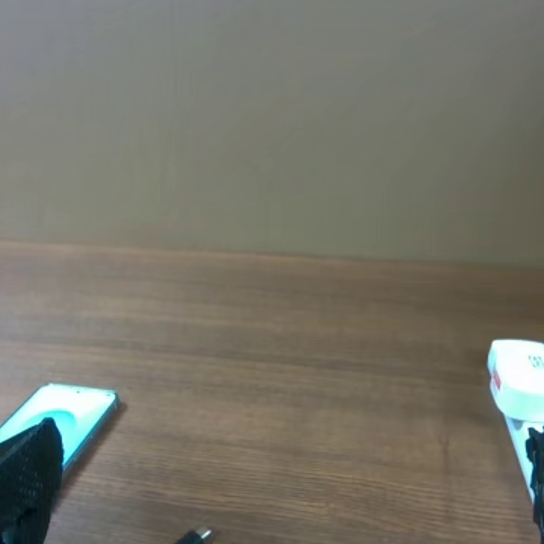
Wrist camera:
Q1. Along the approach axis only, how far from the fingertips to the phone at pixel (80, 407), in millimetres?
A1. ~217 mm

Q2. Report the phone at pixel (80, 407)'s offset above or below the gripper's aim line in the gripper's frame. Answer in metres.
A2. Down: 0.17 m

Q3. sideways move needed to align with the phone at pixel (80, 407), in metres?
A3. Left: 0.16 m

